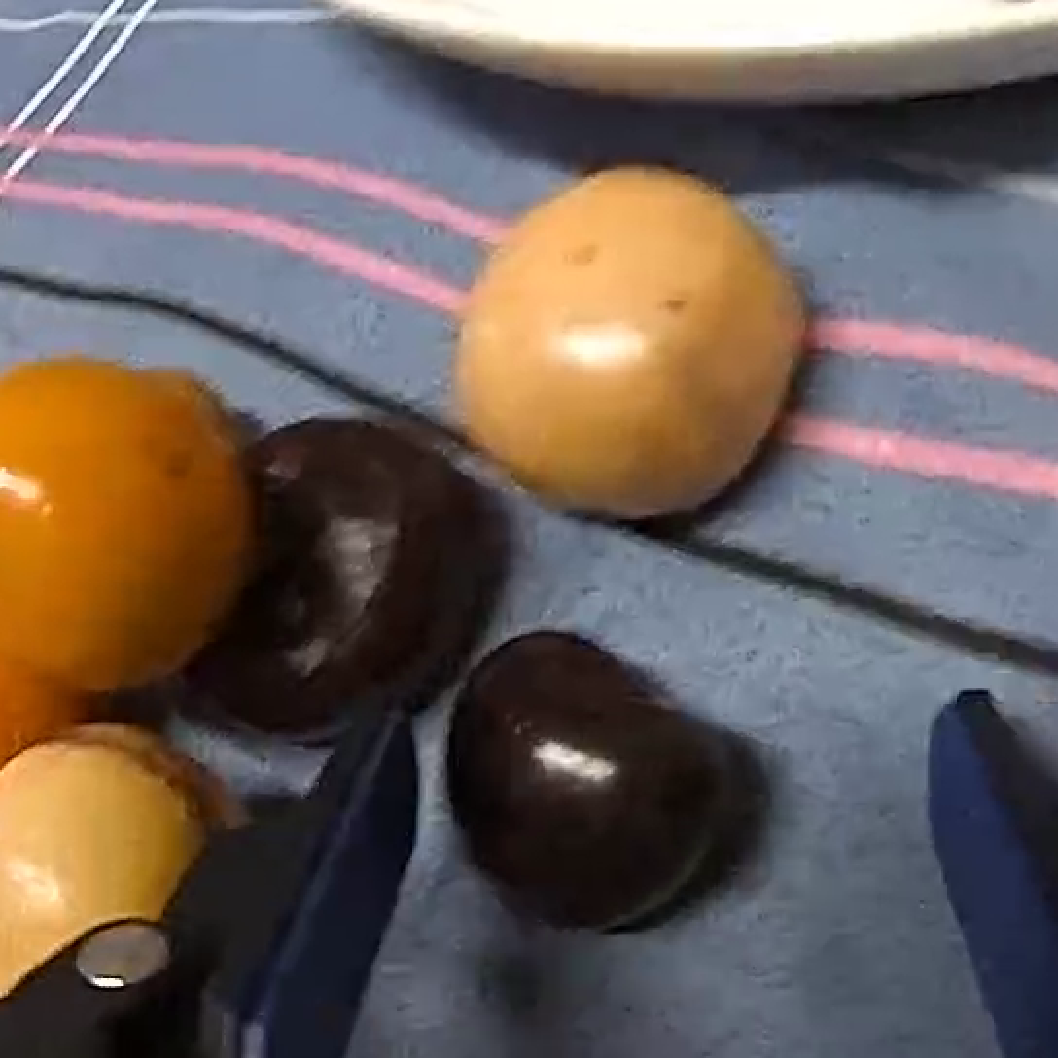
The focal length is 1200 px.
[request] If a sheet were pulled sideways across the picture so it covered the dark fruit at [588, 778] before the yellow fruit at [86, 522], which side would it come from, left or right?
A: left
B: right
[reply] B: right
[request] If the arm carries something sideways from the yellow fruit at [86, 522] to the dark fruit at [588, 778], which direction does it move across the picture, right or left?
A: left
B: right
[reply] B: right
